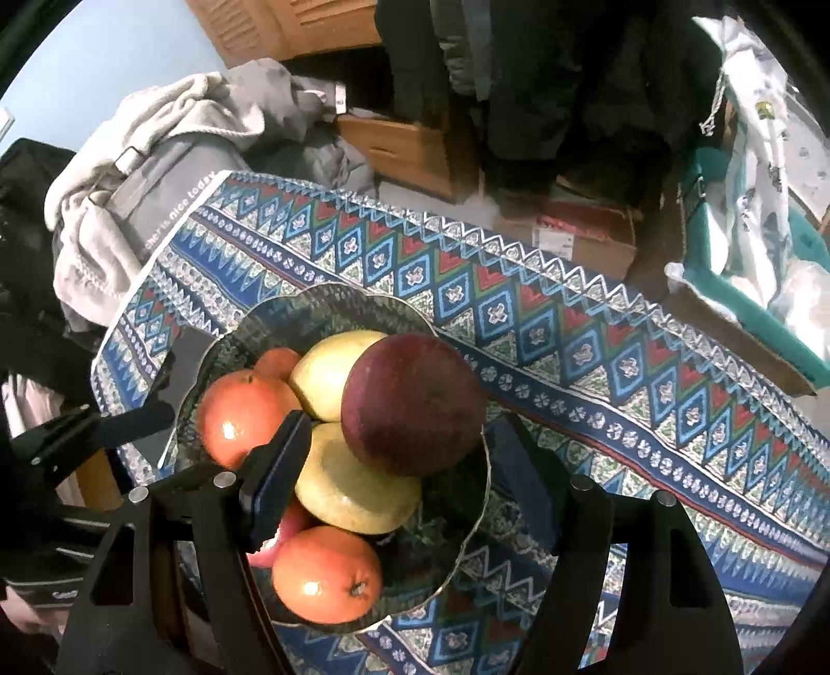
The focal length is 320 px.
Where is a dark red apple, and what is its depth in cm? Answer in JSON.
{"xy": [413, 406], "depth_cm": 12.7}
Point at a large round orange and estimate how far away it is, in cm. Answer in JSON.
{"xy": [324, 572], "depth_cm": 12.6}
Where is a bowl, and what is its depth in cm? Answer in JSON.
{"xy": [422, 554], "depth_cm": 17.1}
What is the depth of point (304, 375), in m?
0.19
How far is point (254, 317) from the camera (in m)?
0.24
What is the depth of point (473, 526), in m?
0.14
